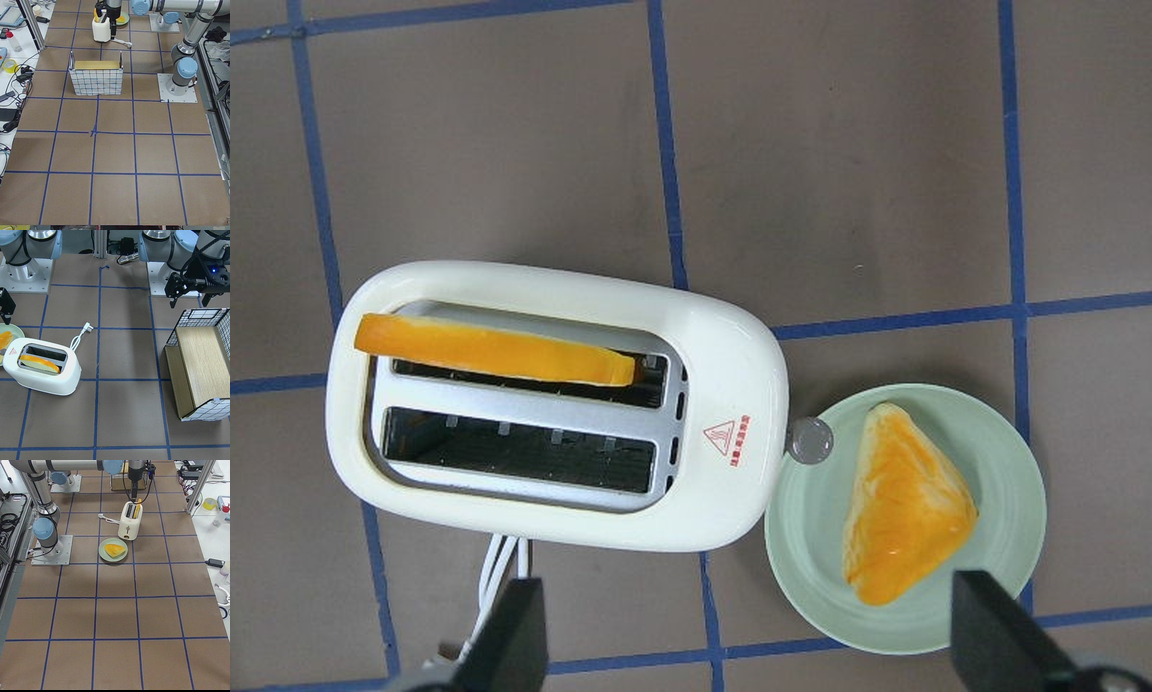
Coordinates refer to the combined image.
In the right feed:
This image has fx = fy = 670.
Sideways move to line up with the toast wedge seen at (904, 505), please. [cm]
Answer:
12.7 centimetres to the right.
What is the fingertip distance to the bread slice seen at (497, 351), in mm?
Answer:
About 126 millimetres.
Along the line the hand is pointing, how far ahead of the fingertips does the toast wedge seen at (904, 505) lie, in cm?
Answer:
About 27.6 centimetres.
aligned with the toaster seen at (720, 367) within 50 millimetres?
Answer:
Yes.
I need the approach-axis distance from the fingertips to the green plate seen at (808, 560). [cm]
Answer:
About 31.9 centimetres.
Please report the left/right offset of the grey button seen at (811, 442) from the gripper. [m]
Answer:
0.047 metres to the right.
